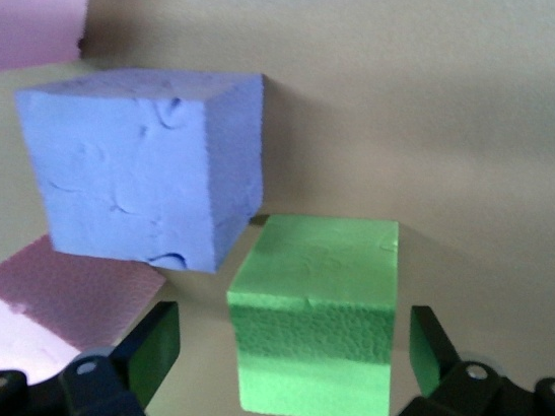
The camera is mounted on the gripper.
How do I reposition the tool tip sideways and up or down so it's aimed at the purple block at [144, 167]? Reply in plain English. Relative to where the gripper currently aims, the purple block at [144, 167] lies 4.4 centimetres to the left and 6.8 centimetres up.
